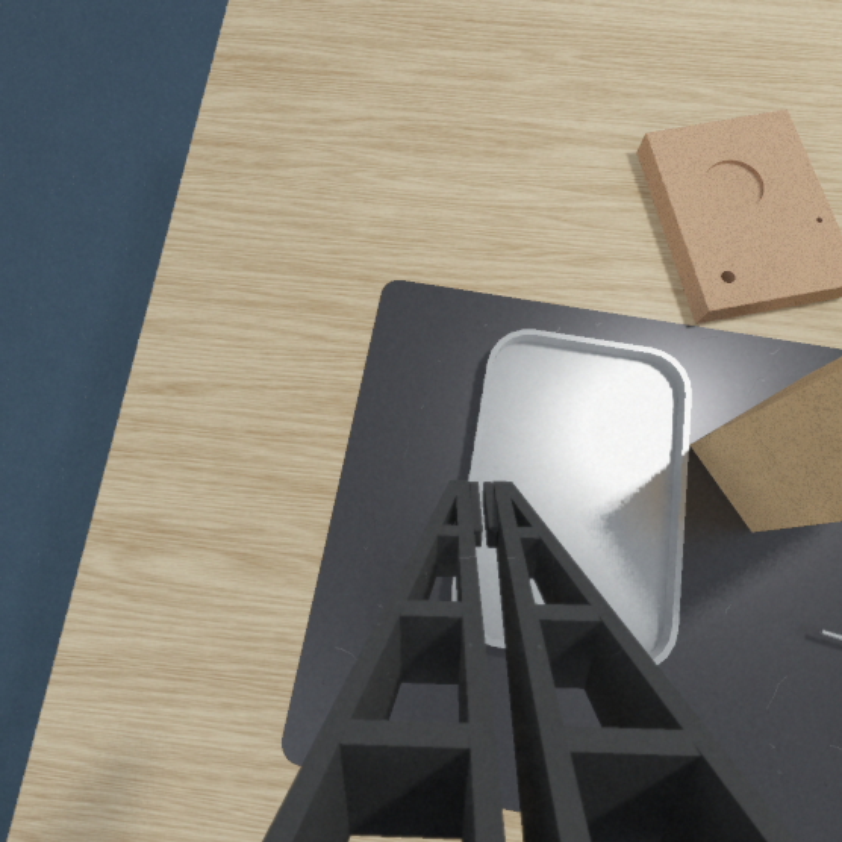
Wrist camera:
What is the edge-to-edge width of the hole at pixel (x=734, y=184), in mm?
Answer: 43
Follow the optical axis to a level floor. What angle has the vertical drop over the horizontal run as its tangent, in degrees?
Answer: 75
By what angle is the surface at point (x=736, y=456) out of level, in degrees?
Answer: 90
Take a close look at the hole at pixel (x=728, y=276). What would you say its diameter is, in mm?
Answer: 10
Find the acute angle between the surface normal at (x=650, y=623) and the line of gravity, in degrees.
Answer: 0
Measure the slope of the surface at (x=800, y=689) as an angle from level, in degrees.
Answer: 0
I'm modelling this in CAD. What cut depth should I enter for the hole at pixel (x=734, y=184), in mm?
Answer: 4
